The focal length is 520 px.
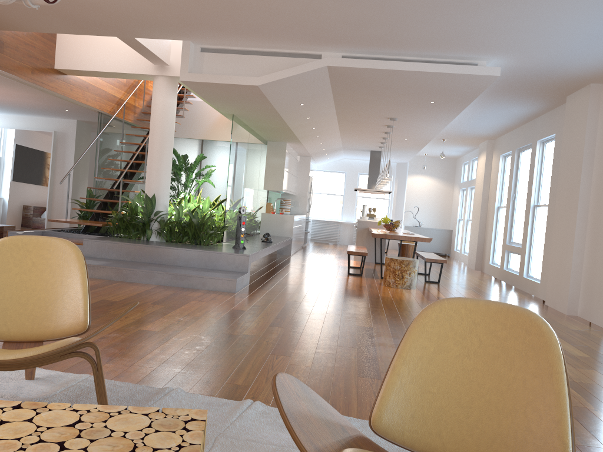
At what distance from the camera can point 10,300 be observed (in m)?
2.38

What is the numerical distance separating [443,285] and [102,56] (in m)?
5.85

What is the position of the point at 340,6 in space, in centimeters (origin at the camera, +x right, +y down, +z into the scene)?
(33, -185, 441)

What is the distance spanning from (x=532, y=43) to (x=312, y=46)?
2.16 metres

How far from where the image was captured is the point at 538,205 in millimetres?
7942

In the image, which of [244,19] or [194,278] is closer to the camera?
[244,19]

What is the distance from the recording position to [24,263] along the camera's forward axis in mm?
2478

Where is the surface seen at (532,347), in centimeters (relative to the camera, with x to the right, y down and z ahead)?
(69, 36, 157)

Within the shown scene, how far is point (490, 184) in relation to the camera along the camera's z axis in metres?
10.7

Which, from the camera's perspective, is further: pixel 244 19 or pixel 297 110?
pixel 297 110

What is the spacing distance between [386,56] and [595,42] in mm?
1982

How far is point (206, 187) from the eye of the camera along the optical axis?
1138 centimetres

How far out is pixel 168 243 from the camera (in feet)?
22.1

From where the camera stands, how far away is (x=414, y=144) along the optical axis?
11.0 meters

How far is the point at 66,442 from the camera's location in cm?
96

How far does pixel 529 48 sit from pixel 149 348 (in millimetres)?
4376

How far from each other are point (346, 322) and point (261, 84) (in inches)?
108

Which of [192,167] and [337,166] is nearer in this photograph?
[192,167]

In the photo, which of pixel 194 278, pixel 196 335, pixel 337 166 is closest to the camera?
pixel 196 335

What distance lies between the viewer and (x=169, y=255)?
635 cm

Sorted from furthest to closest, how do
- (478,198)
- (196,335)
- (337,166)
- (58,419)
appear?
(337,166) > (478,198) > (196,335) > (58,419)

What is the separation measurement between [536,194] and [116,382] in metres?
7.20

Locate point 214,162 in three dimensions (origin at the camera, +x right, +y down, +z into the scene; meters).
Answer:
(-1.89, -1.38, 11.36)
